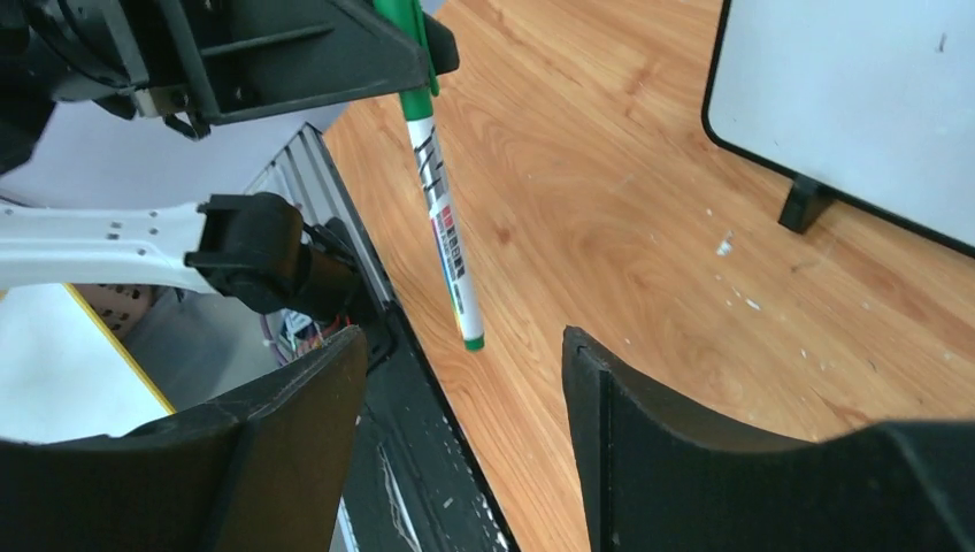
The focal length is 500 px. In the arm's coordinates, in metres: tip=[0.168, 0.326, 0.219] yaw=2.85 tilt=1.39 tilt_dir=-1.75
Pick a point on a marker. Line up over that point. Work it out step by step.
Marker: pixel (445, 236)
Spot straight below the gripper: (645, 438)
Offset right in the image ~ -0.018 m
Offset up in the image ~ 0.048 m
Image right, in the arm's axes = (cos(yaw), sin(yaw)) = (cos(2.85), sin(2.85)) = (-0.958, 0.287)
Image up, in the arm's axes = (-sin(yaw), cos(yaw)) = (-0.287, -0.958)
Move = offset right * image right + offset up * image up = -0.018 * (-0.958, 0.287) + 0.048 * (-0.287, -0.958) = (0.003, -0.051) m
Goal = tip + move = (0.168, 0.326) + (0.003, -0.051) = (0.171, 0.275) m
Distance to move = sqrt(0.003**2 + (-0.051)**2) = 0.051 m
Lined up to begin with (within 0.02 m)? 0.051 >= 0.02, so no
